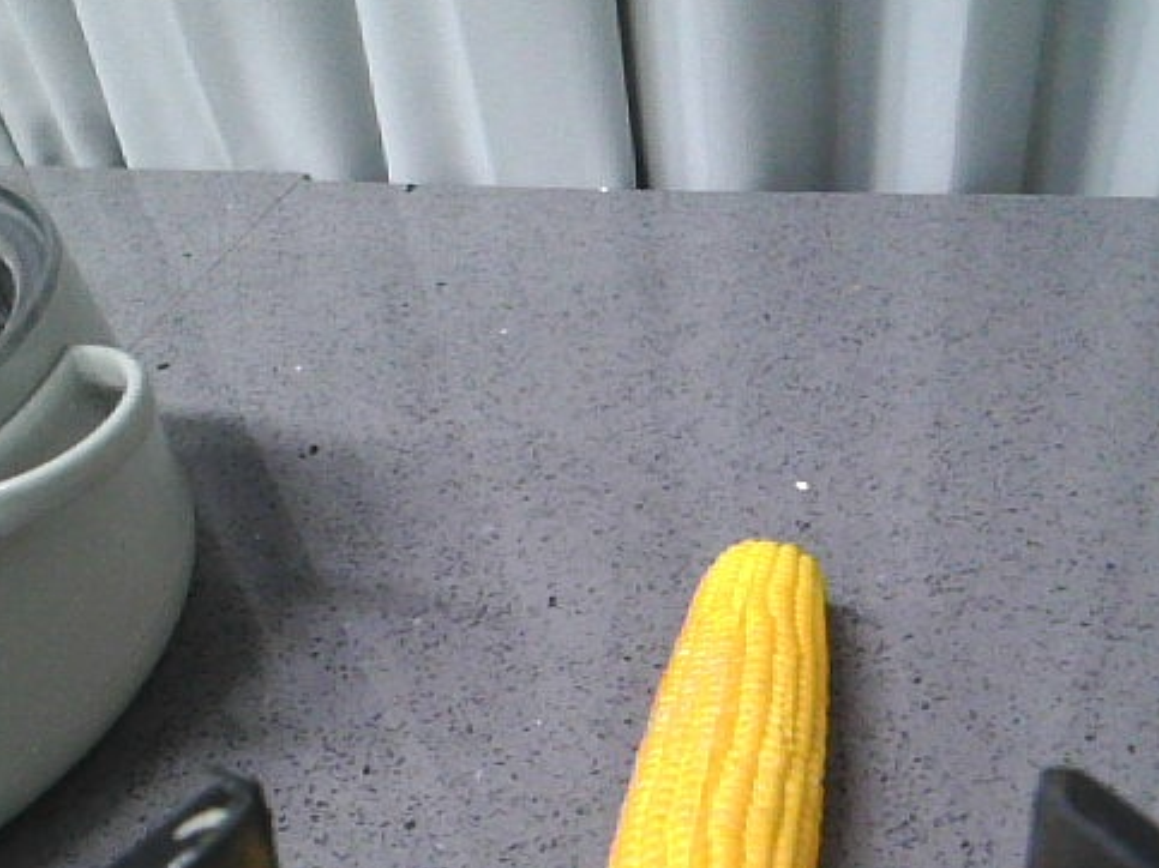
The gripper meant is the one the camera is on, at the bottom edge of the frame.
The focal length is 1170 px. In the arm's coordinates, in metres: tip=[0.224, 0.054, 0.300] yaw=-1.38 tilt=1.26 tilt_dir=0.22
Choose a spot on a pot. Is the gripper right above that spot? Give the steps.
Pot: at (32, 497)
Spot straight below the gripper: below the picture
Gap right in the picture ≈ -0.154 m
Gap up in the picture ≈ 0.160 m
Picture right, in the arm's axes = (cos(yaw), sin(yaw)) = (cos(-1.38), sin(-1.38)) = (0.190, -0.982)
Picture up, in the arm's axes = (-sin(yaw), cos(yaw)) = (0.982, 0.190)
Move = gap right × picture right + gap up × picture up = -0.154 × (0.190, -0.982) + 0.160 × (0.982, 0.190) = (0.128, 0.182) m
New position = tip + move = (0.224, 0.054) + (0.128, 0.182) = (0.352, 0.236) m
Distance to move = √(0.128² + 0.182²) = 0.223 m
Lined up (within 0.02 m)? 0.223 ≥ 0.02, so no
